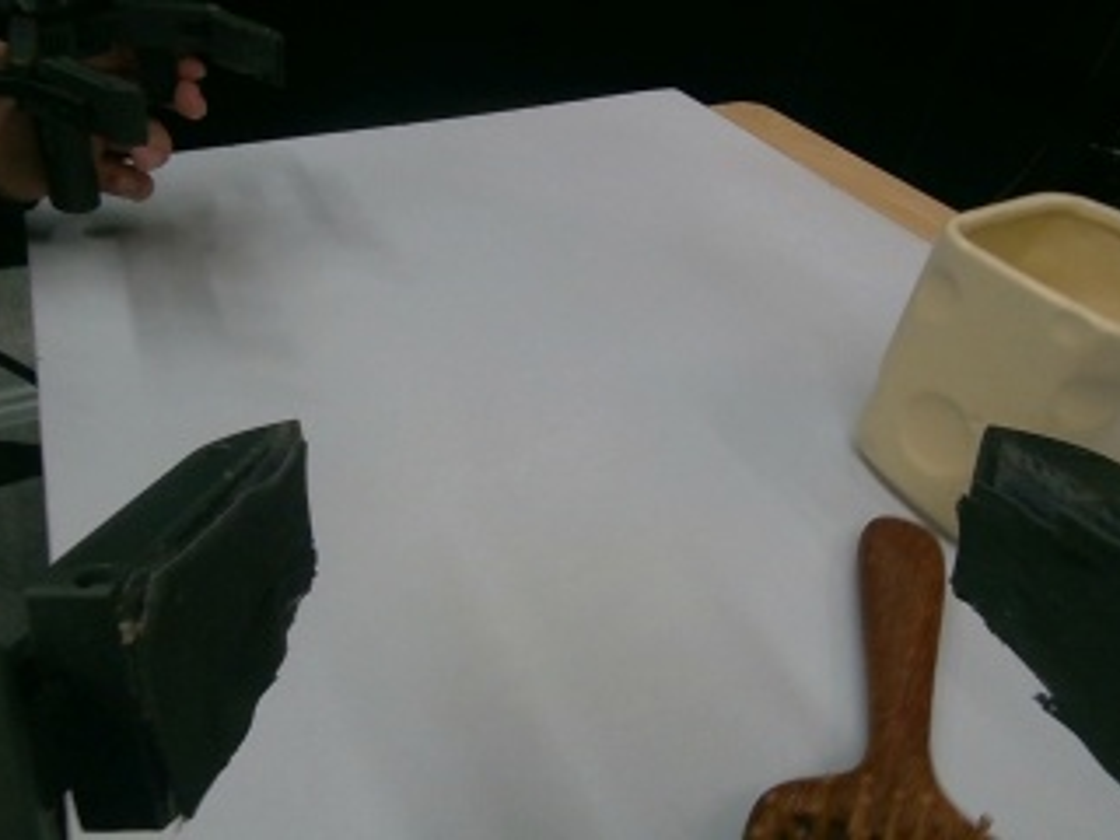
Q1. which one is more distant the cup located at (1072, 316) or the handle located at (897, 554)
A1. the handle

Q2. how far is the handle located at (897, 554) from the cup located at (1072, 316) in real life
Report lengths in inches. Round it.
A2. 4 inches

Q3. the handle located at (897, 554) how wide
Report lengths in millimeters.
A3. 22 millimeters

